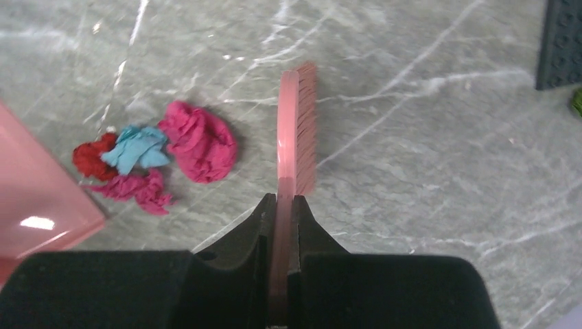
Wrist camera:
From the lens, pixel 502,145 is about 28 centimeters away.
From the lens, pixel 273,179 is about 29 centimeters away.
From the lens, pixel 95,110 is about 25 centimeters away.
